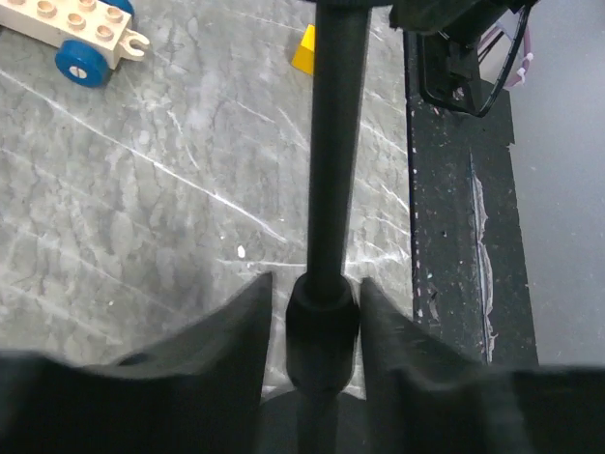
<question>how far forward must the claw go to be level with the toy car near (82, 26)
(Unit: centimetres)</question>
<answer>17.1 centimetres</answer>
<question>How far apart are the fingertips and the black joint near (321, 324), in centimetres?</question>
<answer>3.1 centimetres</answer>
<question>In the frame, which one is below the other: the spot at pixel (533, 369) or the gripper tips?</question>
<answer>the spot at pixel (533, 369)</answer>
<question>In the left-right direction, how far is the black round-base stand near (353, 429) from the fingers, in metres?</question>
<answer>right 0.019 metres</answer>
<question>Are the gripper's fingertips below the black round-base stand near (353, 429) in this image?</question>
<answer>no</answer>
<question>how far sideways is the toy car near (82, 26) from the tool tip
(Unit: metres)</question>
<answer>left 0.146 metres</answer>
